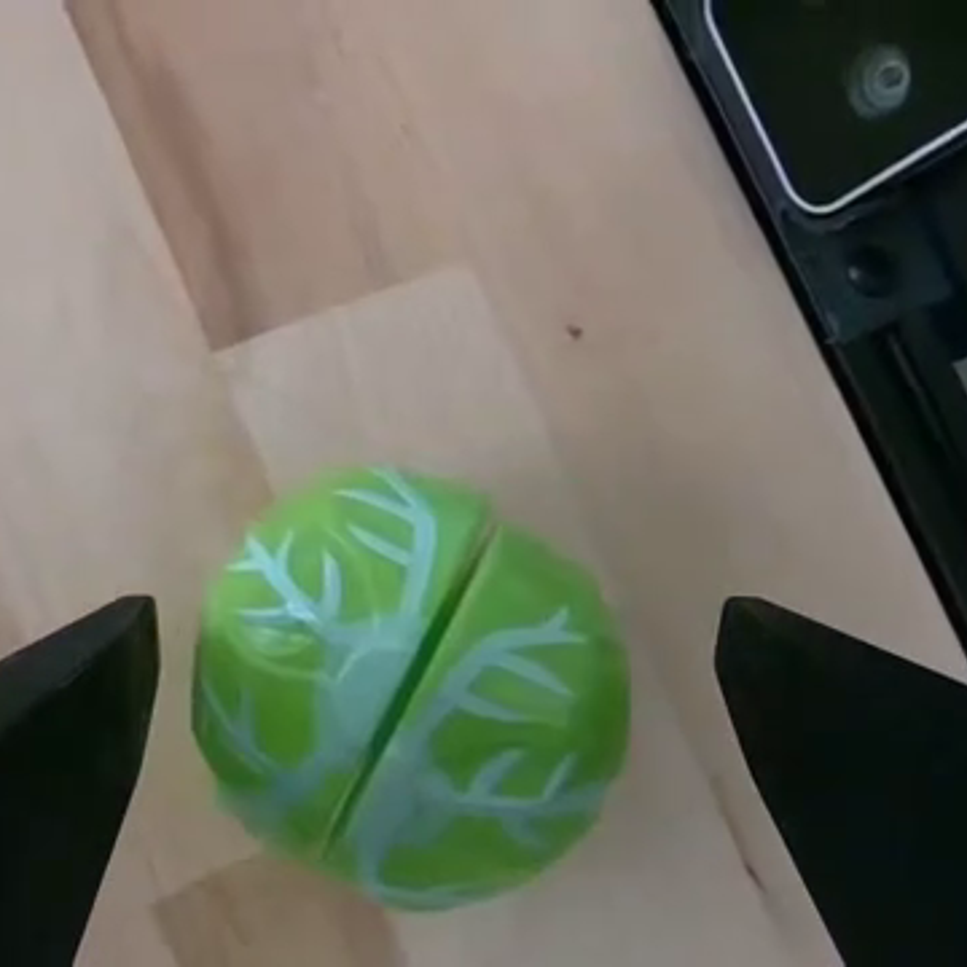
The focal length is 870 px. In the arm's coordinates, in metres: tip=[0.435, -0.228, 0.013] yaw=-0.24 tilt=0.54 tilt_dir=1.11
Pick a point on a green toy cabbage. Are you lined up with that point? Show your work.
Green toy cabbage: pixel (415, 683)
Where the gripper would land: (460, 642)
Error right in the picture: about -0.009 m
Error up in the picture: about -0.004 m
Picture right, in the arm's axes = (cos(yaw), sin(yaw)) = (cos(-0.24), sin(-0.24)) = (0.971, -0.238)
Picture up, in the arm's axes = (-sin(yaw), cos(yaw)) = (0.238, 0.971)
Move = error right * picture right + error up * picture up = -0.009 * (0.971, -0.238) + (-0.004) * (0.238, 0.971) = (-0.010, -0.002) m
Target = tip + move = (0.435, -0.228) + (-0.010, -0.002) = (0.425, -0.230) m
Length of the move = sqrt((-0.010)^2 + (-0.002)^2) = 0.010 m
Lined up (within 0.02 m)? 0.010 < 0.02, so yes
